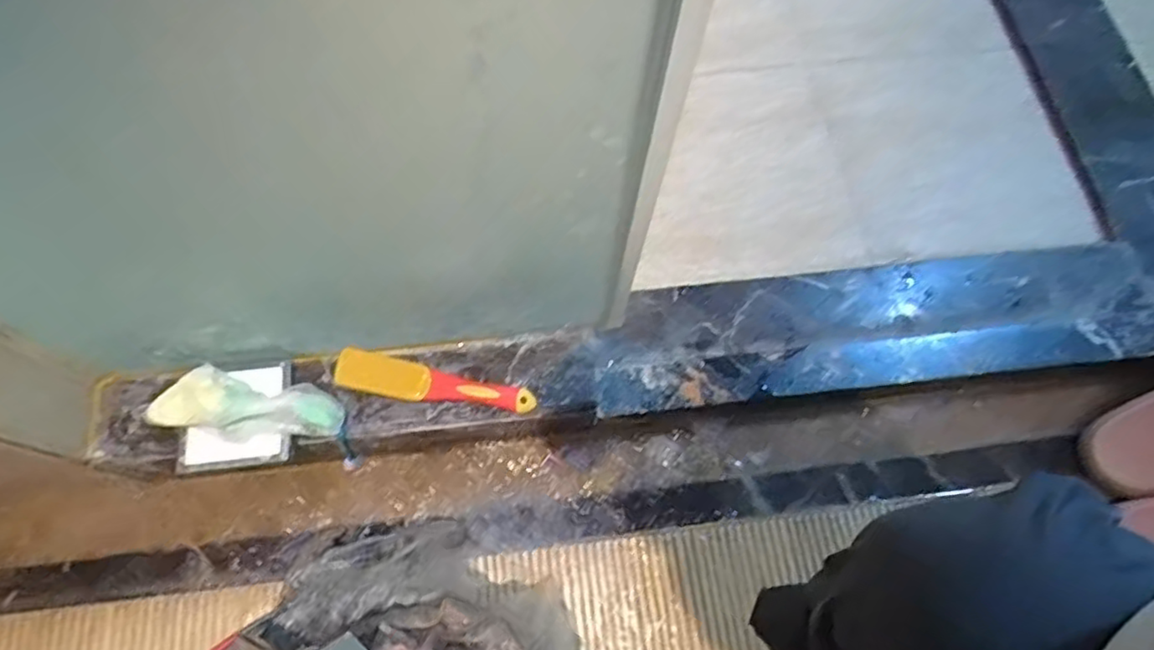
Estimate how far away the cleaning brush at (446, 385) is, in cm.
57.5
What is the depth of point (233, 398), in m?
0.532
